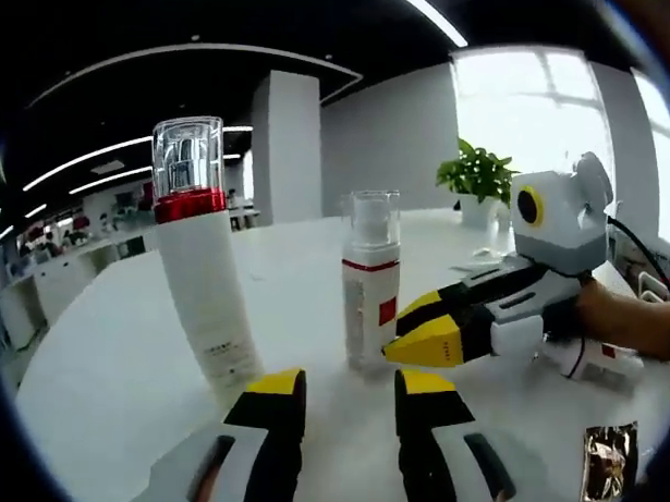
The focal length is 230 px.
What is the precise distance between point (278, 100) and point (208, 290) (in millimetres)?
2944

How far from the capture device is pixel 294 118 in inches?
97.52

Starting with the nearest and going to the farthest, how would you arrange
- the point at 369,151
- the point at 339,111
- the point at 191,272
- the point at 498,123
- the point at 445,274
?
the point at 191,272
the point at 445,274
the point at 498,123
the point at 369,151
the point at 339,111

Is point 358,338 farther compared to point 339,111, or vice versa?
point 339,111

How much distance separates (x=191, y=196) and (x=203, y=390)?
132mm

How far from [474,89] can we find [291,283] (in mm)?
2663

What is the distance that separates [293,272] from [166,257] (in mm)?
276

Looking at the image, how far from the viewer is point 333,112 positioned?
341.9cm

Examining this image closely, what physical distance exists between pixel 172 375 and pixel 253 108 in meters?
3.449

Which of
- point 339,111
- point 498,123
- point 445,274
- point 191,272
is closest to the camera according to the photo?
point 191,272

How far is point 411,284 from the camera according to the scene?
292 millimetres

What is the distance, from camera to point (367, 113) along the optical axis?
287.9 centimetres

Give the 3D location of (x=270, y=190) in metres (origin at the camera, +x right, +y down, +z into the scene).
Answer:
(-0.736, -0.702, 2.516)

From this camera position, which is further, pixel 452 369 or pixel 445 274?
pixel 445 274

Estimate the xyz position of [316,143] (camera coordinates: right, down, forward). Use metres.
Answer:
(-0.244, -1.377, 2.720)

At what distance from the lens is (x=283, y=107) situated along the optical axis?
7.762 ft

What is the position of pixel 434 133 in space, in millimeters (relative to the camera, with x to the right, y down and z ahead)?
(1089, -1340, 2185)

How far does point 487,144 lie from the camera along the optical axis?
1746 mm

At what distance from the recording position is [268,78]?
2.200 m

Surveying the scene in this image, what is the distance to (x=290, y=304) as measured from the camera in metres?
0.258

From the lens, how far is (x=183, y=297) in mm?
92

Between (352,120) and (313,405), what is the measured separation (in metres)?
3.683

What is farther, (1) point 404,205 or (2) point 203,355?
(1) point 404,205
